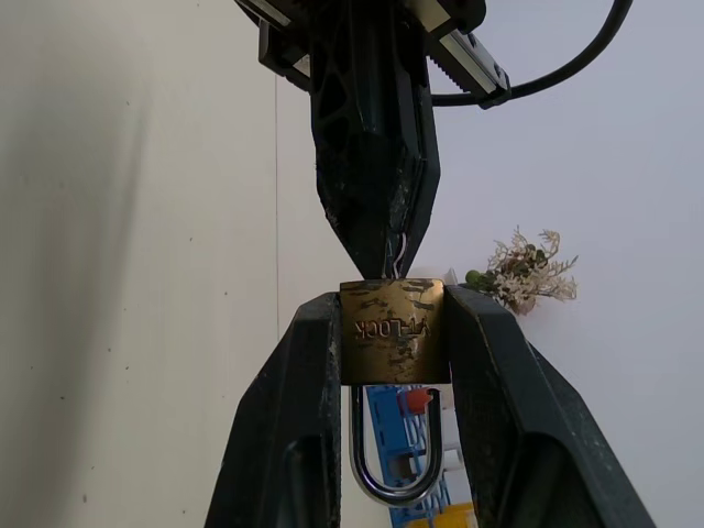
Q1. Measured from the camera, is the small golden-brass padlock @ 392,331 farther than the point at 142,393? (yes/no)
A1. No.

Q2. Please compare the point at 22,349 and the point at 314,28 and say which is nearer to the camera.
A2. point at 314,28

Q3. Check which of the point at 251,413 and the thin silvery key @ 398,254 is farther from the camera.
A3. thin silvery key @ 398,254

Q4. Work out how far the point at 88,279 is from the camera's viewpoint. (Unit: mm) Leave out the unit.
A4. 205

